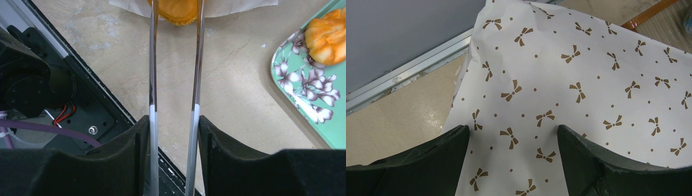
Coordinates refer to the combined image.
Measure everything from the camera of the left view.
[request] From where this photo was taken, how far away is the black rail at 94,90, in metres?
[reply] 0.274 m.
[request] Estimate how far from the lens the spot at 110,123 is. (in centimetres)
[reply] 26.7 cm.
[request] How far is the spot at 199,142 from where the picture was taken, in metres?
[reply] 0.137 m.
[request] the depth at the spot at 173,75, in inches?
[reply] 10.8 in.
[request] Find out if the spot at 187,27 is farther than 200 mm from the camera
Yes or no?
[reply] Yes.
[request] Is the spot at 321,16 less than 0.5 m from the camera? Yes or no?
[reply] Yes.
